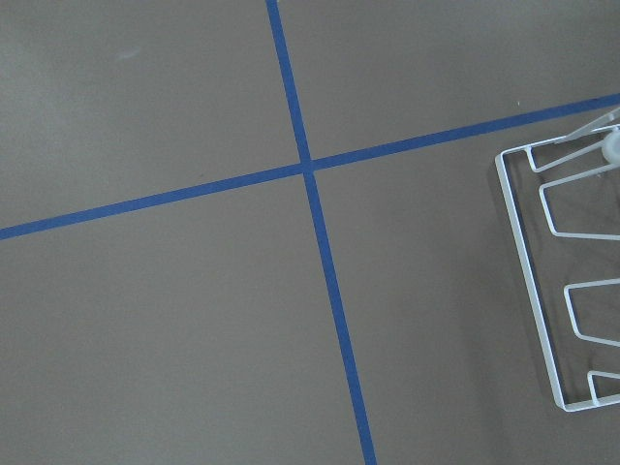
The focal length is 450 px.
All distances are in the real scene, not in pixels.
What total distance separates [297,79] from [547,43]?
0.758 feet

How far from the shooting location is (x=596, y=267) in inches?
15.52

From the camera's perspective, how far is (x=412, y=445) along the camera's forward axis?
394 mm

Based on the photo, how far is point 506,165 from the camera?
0.402 metres

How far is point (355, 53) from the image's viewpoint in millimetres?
417

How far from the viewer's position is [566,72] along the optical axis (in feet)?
1.336

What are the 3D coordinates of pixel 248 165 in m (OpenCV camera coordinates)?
(-0.057, -0.064, 0.416)

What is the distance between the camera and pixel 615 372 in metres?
0.389

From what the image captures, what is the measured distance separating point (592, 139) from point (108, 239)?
1.477 ft

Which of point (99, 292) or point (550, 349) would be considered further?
point (99, 292)

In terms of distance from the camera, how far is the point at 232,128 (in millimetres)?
419

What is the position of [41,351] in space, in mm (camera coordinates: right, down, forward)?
(-250, 108, 416)

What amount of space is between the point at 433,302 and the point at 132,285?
0.275 meters

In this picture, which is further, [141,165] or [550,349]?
[141,165]

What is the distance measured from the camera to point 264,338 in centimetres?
40.6

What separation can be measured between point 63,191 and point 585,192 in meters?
0.477

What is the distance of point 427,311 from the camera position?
1.312ft

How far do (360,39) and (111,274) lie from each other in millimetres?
318

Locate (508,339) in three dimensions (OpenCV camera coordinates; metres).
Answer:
(0.174, 0.092, 0.395)

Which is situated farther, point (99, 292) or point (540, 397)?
point (99, 292)

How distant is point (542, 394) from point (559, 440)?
41mm
